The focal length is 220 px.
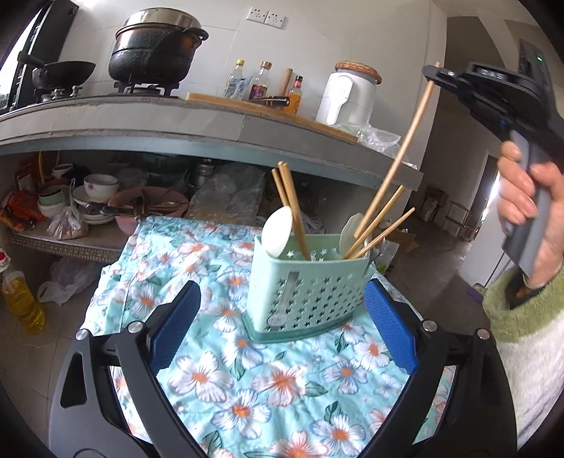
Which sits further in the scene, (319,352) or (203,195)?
(203,195)

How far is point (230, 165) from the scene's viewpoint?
0.65 metres

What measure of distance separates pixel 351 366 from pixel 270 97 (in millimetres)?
504

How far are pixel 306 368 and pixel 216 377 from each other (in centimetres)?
11.9

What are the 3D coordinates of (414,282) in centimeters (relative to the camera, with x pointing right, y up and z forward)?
(115.0, -50.6, 160.2)

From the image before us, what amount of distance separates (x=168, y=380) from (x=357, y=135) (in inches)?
29.47

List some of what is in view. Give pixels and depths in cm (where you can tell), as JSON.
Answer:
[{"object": "concrete counter", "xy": [176, 123], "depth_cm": 34.8}, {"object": "floral cloth", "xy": [212, 373], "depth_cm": 20.3}, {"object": "mint green utensil basket", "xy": [307, 285], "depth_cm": 24.1}, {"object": "black pot", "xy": [155, 53]}, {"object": "oil bottle", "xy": [23, 303]}, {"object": "single chopstick", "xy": [398, 155]}]

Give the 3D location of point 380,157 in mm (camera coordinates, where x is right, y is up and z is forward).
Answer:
(268, 184, 532)

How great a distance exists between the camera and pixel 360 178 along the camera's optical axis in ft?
1.96

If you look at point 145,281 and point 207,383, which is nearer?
point 207,383

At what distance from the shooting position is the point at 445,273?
1934 mm

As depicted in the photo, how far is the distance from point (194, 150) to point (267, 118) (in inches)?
6.76

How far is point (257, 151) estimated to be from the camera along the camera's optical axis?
1.513ft

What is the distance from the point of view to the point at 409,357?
0.202ft

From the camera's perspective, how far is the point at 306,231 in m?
0.76

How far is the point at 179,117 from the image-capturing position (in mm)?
345

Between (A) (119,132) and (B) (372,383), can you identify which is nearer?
(B) (372,383)

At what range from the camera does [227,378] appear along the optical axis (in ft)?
0.67
